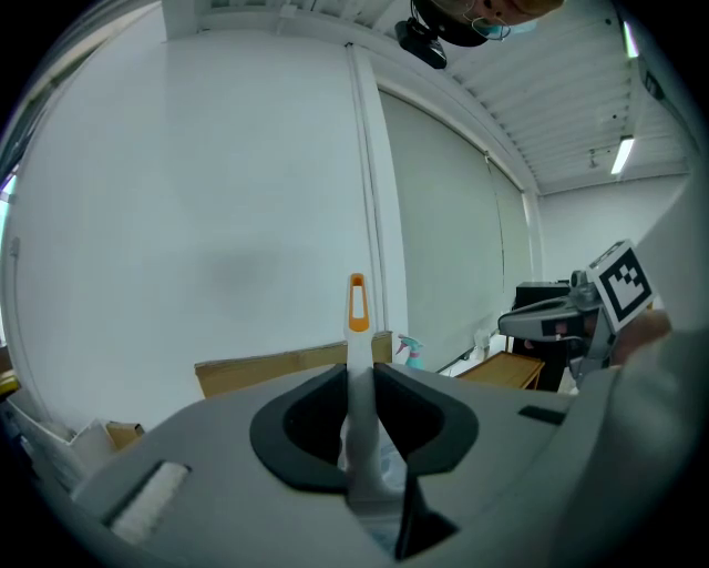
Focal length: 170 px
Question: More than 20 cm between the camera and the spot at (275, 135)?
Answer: yes

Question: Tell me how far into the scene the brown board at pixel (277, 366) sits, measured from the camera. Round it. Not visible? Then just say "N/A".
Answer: It's 41 cm away.

